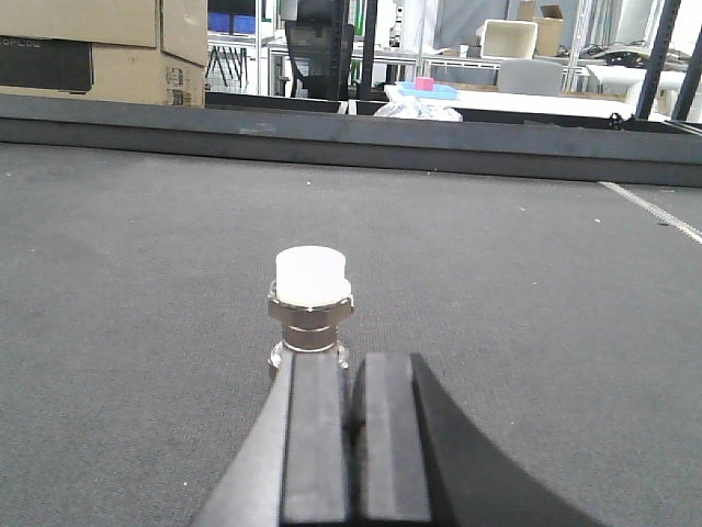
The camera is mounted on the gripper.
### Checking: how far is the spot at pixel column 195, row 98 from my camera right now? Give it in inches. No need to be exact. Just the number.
43

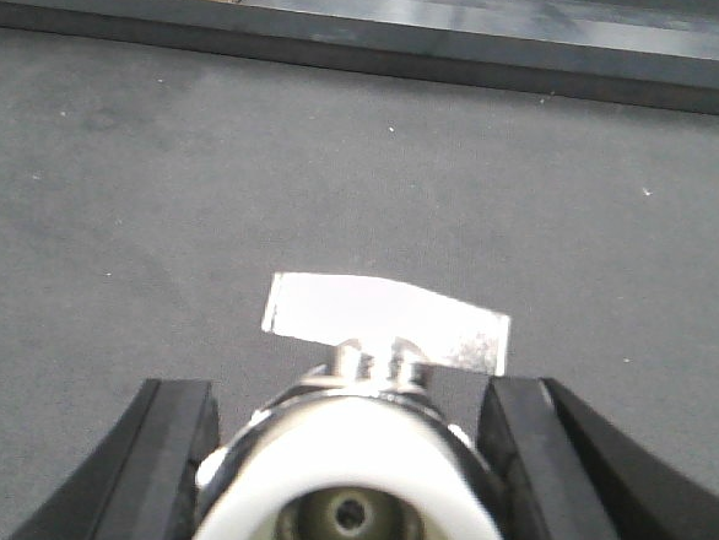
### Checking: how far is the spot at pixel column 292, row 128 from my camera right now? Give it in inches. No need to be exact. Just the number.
29

